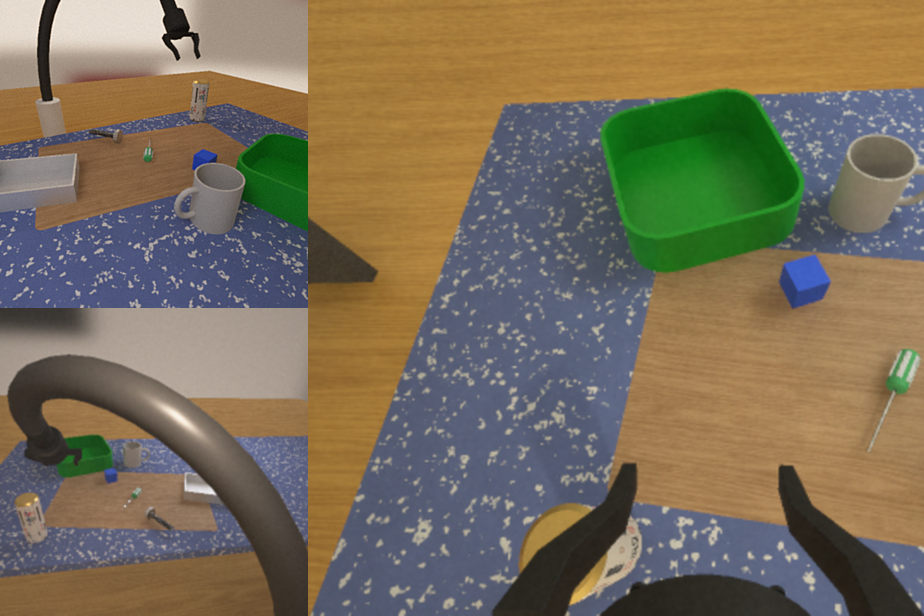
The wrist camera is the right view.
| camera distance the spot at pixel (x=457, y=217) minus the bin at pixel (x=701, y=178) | 122.6 centimeters |
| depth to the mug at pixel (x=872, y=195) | 39.9 centimeters |
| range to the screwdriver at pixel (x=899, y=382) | 33.8 centimeters |
